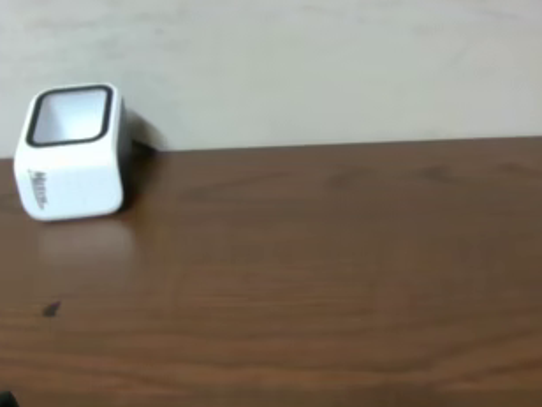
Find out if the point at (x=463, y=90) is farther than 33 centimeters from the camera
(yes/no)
yes
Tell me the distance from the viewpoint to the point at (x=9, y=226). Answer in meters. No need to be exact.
Roughly 0.52 meters.
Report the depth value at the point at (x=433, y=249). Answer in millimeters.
Depth: 421 millimeters.
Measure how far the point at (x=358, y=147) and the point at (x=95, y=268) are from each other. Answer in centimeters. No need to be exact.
About 29 centimeters, straight-line.
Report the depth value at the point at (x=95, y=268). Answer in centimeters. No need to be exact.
The point at (x=95, y=268) sits about 44 centimeters away.
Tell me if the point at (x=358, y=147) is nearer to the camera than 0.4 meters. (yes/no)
no
